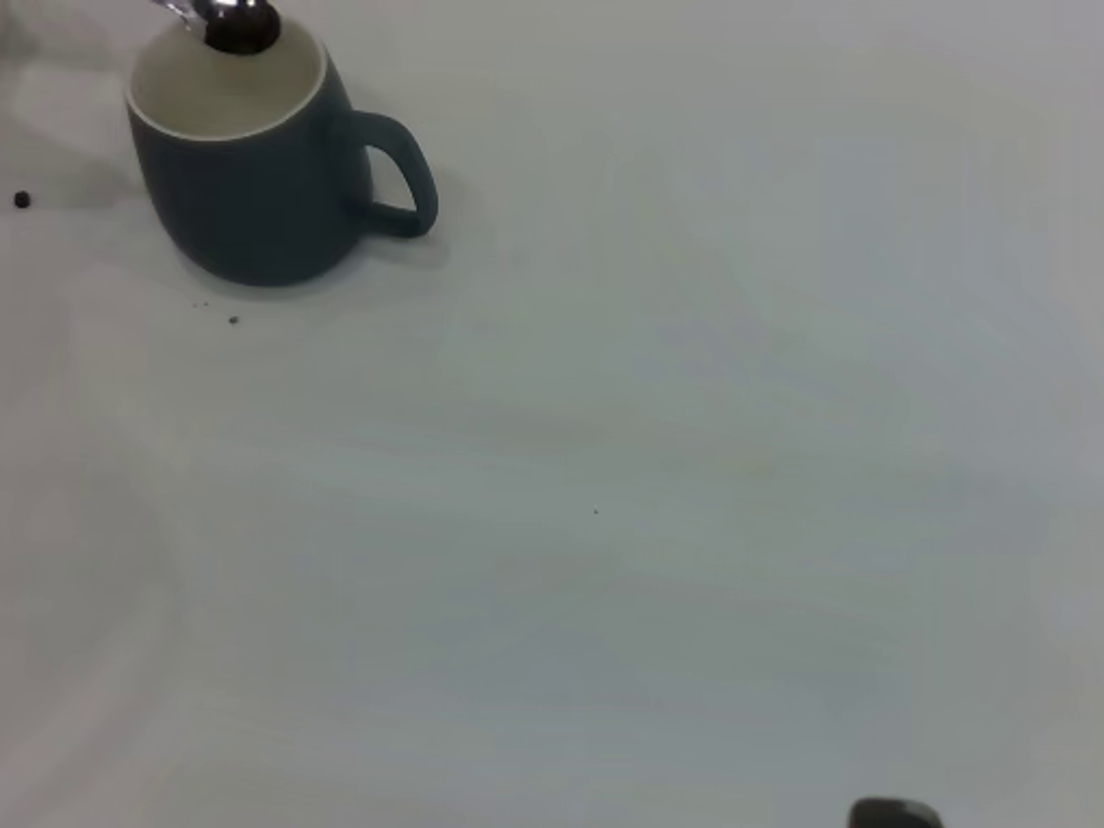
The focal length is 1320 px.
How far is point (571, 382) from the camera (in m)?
0.560
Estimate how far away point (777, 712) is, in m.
0.487
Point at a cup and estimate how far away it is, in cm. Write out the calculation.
Position in the image: (246, 185)
Endpoints: (143, 176), (346, 94)
Size in the image = sqrt((346 - 143)^2 + (176 - 94)^2) = 219 px
Real size: about 9.0 cm
Distance = focal length * real size / size in the image = 1320 * 9.0 / 219 = 54.2 cm
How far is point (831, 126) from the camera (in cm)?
62.8
